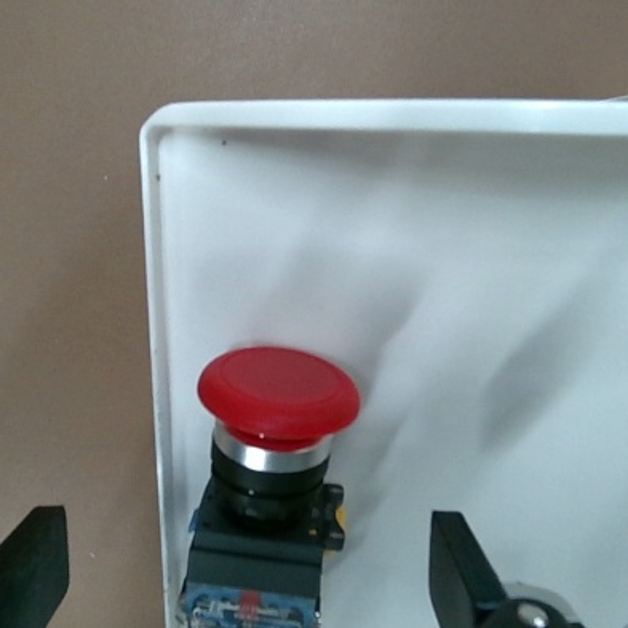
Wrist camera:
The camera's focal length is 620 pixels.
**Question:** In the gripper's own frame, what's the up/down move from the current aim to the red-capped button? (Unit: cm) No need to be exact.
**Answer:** 4 centimetres up

